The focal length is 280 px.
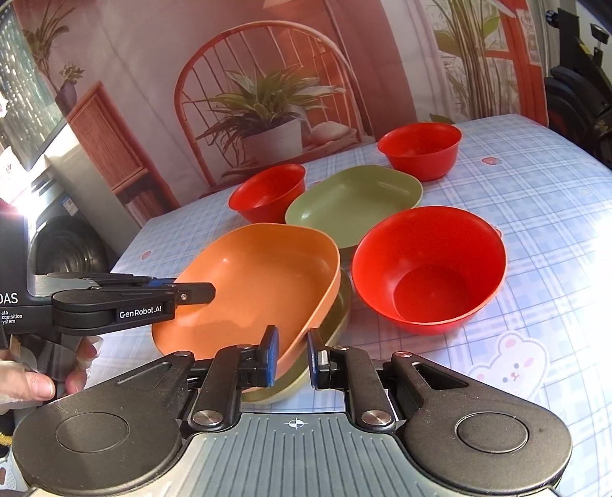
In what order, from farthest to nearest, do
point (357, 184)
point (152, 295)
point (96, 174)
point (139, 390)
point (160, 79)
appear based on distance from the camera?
point (96, 174), point (160, 79), point (357, 184), point (152, 295), point (139, 390)

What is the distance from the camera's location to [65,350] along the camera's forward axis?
0.152m

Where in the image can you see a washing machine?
[65, 244]

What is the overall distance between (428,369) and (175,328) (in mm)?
182

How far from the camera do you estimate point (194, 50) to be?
0.453 metres

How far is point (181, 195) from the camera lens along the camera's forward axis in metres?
0.726

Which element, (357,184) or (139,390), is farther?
(357,184)

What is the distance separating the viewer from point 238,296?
8.90 inches

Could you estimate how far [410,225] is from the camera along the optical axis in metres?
0.232

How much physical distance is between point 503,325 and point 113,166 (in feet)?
2.924

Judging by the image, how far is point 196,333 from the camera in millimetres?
206

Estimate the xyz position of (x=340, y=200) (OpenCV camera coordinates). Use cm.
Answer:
(6.0, -8.6, 35.9)

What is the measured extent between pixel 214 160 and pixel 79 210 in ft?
3.592

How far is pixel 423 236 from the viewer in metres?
0.232

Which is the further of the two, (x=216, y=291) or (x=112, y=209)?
(x=112, y=209)

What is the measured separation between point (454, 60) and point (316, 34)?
300 mm

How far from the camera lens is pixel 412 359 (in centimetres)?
8.4

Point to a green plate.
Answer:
[336, 321]

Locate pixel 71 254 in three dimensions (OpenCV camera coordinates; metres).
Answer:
(-1.166, -0.068, 1.161)
